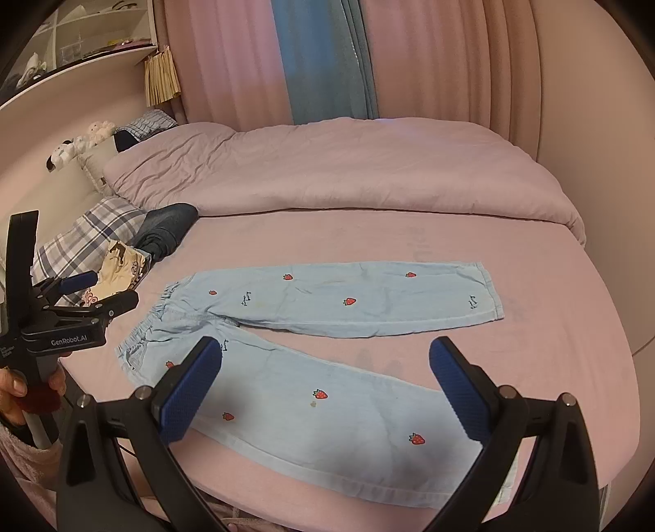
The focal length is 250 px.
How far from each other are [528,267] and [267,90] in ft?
4.833

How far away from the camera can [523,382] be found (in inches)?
9.56

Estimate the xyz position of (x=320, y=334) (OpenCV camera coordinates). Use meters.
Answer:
(-0.010, 0.100, 0.373)

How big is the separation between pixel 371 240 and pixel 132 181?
100.3 cm

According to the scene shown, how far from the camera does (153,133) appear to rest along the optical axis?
3.299 feet

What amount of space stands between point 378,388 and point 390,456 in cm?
9.3

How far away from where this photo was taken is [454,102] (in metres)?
0.939

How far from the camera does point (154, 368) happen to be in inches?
13.58

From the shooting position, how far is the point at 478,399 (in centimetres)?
6.7

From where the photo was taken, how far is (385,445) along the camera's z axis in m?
0.234

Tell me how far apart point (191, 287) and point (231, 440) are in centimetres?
33.6

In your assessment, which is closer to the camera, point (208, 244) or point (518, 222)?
point (518, 222)

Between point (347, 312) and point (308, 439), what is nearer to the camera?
point (308, 439)

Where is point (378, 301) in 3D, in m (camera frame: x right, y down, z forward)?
(0.082, 0.053, 0.398)

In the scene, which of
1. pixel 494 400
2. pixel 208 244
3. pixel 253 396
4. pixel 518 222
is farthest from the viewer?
pixel 208 244

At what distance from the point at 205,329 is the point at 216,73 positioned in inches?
60.37

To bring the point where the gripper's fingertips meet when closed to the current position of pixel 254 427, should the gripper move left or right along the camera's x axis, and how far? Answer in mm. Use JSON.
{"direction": "left", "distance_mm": 98}

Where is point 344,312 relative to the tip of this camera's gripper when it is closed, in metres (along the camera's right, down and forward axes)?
(0.025, 0.032, 0.259)

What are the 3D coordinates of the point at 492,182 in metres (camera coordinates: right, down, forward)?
(0.417, -0.219, 0.508)

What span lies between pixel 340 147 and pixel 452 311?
71.1 centimetres

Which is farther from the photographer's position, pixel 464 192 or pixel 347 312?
pixel 464 192

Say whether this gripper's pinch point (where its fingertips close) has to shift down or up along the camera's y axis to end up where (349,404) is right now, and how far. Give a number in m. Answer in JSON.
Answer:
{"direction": "down", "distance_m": 0.134}

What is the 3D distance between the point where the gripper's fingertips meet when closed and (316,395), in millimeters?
214

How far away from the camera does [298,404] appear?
29.3cm

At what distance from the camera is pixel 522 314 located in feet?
1.050

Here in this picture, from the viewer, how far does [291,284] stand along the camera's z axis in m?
0.461

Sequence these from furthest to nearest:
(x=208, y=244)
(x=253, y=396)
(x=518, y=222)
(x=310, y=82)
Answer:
(x=310, y=82), (x=208, y=244), (x=518, y=222), (x=253, y=396)
